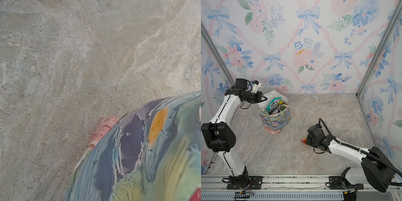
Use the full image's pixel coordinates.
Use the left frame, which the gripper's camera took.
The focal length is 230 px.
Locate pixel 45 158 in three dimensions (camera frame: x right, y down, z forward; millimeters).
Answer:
(-59, 63, 302)

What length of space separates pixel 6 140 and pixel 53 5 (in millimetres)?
171

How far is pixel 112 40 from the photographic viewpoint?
0.356 m

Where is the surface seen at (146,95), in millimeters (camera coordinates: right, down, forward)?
(72, -7, 358)

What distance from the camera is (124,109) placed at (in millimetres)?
343

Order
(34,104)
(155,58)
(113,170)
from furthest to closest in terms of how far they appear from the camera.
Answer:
(155,58) → (34,104) → (113,170)

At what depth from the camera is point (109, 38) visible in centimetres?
35.5

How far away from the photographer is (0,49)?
31.0 centimetres

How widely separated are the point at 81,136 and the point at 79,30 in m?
0.138

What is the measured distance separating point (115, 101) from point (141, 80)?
0.178 feet

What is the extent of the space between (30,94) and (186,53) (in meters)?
0.260

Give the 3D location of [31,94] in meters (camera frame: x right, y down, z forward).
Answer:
(-0.077, -0.007, 0.310)

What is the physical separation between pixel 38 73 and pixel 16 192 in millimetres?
128

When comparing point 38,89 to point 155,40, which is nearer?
point 38,89

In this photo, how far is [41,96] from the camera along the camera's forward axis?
31.3cm

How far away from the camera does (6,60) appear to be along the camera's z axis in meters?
0.309

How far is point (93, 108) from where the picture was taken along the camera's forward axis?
0.330 metres

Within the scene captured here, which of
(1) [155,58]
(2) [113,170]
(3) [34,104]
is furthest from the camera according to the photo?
(1) [155,58]

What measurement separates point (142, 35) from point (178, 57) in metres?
0.074

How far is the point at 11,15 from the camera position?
1.051 ft

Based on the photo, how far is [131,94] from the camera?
0.350m
